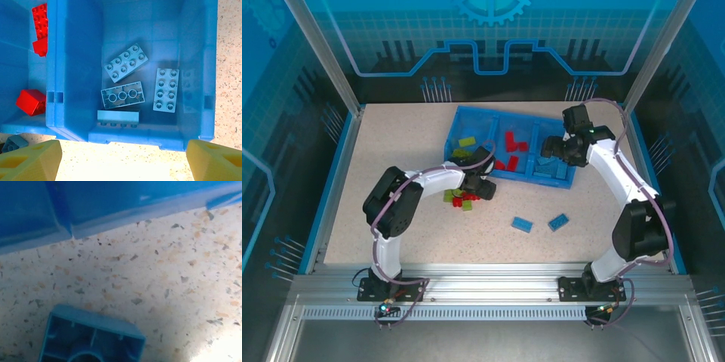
(1) Distance from pixel column 37, row 337 to pixel column 20, row 318? (in m)
Solution: Estimated: 0.011 m.
(2) Please tell me the depth of pixel column 236, row 270 as seen from the camera. (in m)
Solution: The depth is 0.104 m.
(3) Guess how far pixel column 67, row 341 is from the lens. (in m)
Solution: Roughly 0.084 m from the viewpoint.
(4) For this image, determine the depth of pixel column 173, row 221. (in m)
Solution: I'd say 0.100 m.
(5) So how far away from us is pixel column 37, row 337 in this picture? (in m)
Solution: 0.093 m from the camera.
